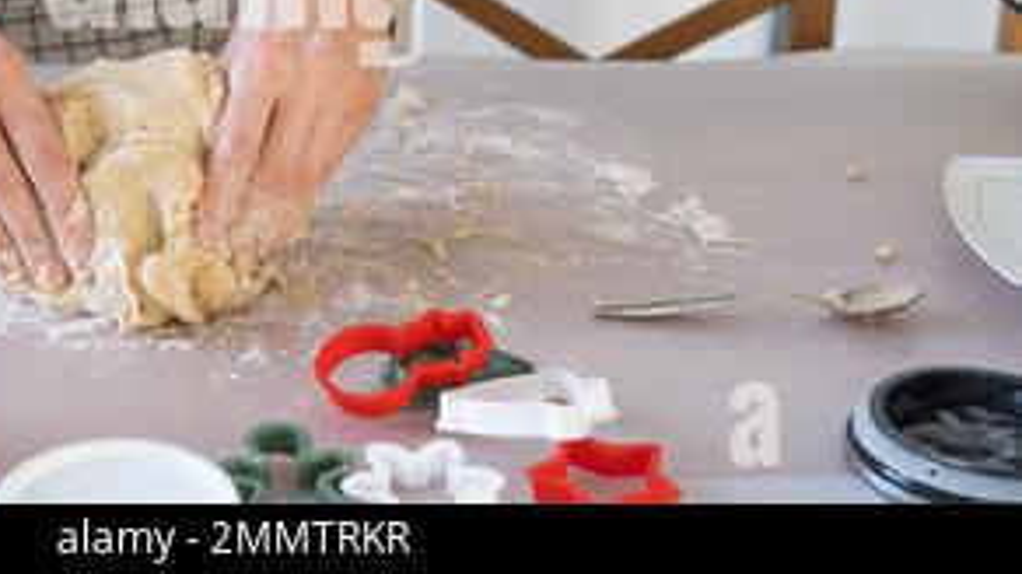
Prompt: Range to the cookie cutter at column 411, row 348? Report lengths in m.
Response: It's roughly 1.525 meters from the lens.

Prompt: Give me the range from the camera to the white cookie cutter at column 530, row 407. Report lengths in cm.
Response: Around 146.6 centimeters.

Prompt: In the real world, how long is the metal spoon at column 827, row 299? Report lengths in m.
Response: It's 0.162 meters long.

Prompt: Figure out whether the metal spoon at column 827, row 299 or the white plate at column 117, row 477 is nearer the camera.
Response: The white plate.

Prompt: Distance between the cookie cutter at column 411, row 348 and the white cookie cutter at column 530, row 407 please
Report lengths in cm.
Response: About 8.1 centimeters.

